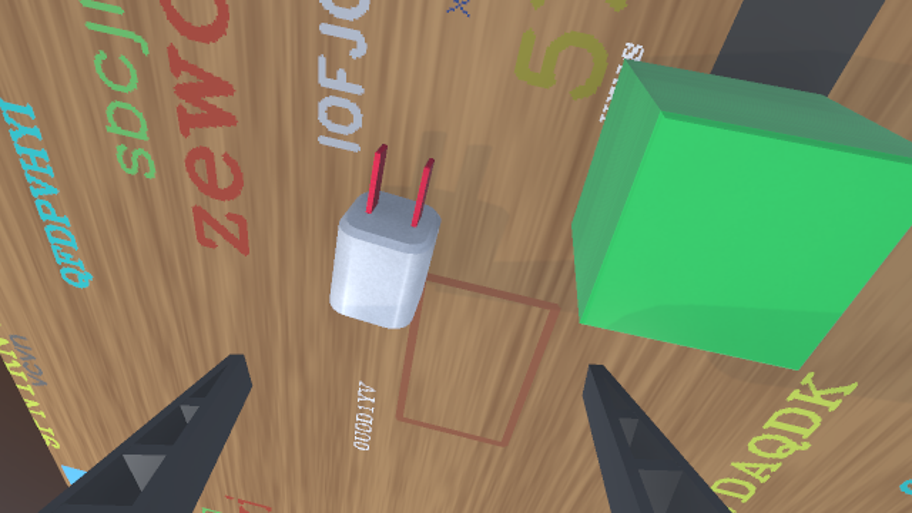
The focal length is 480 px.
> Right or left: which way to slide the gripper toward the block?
Right.
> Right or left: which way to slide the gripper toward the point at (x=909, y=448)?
Right.
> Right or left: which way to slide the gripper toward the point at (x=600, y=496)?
Right.
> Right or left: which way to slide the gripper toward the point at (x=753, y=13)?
Right.
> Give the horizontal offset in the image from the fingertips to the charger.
Left: 0.9 cm.
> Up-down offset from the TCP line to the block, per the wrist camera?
Up: 5.2 cm.
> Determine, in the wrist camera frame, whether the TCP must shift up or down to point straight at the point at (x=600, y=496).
Down.
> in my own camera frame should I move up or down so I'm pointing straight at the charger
Up.
